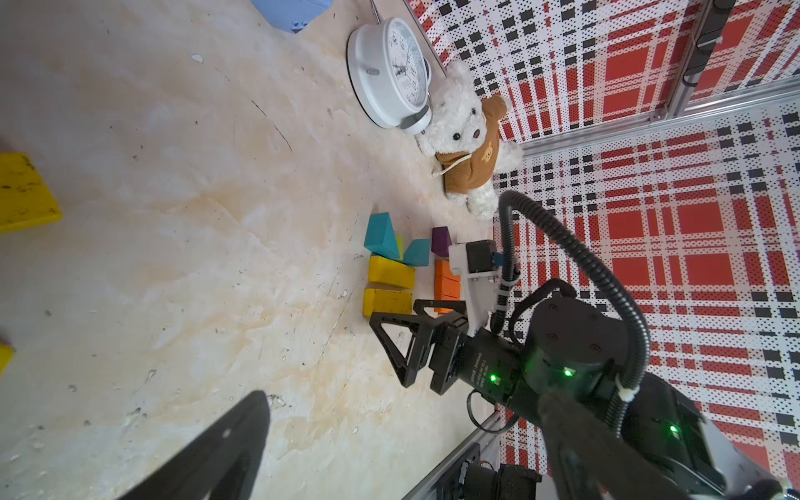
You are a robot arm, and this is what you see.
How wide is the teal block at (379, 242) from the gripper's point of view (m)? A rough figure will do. 0.04 metres
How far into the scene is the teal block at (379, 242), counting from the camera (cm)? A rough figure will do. 33 centimetres
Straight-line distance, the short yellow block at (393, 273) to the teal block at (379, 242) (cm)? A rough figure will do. 5 centimetres
